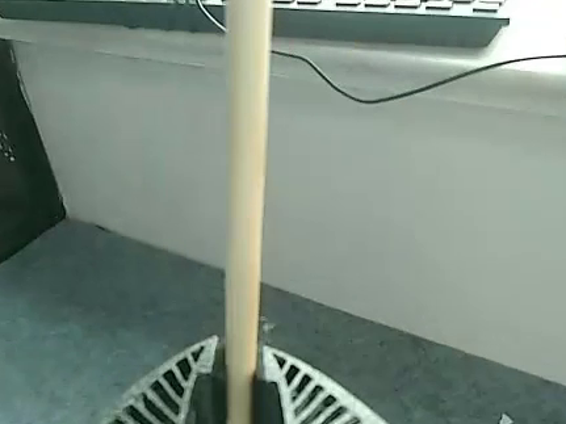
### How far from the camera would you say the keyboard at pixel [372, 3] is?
The keyboard at pixel [372, 3] sits about 0.424 m away.

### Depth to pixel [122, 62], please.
0.587 m from the camera.

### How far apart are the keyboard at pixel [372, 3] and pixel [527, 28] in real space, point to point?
That's roughly 0.106 m.

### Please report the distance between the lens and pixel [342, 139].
Somewhere near 0.481 m.

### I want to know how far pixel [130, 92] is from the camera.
Looks like 0.600 m.

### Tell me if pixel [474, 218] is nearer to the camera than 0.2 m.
No

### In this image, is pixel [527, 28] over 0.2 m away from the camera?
Yes

